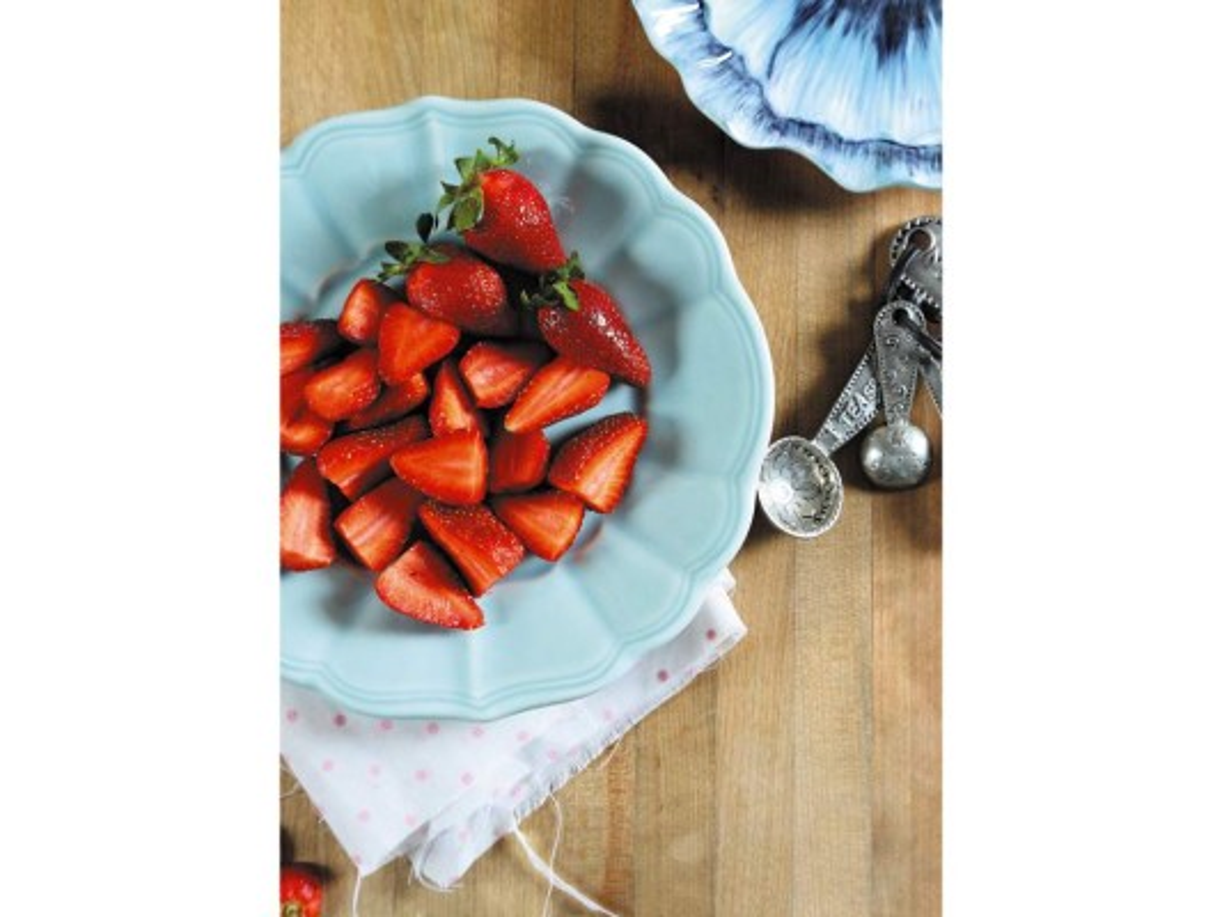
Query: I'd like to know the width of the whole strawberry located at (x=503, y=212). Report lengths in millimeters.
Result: The whole strawberry located at (x=503, y=212): about 34mm.
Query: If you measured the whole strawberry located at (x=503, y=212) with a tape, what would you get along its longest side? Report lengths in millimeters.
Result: It measures roughly 55mm.
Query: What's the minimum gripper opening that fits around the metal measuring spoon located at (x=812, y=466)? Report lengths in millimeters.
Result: Probably around 31mm.
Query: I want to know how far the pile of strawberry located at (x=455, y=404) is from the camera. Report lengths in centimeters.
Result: Roughly 72.7cm from the viewpoint.
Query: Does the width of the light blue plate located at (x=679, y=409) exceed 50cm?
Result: nope
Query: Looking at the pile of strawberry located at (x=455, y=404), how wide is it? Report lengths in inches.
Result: I'd estimate 6.0in.
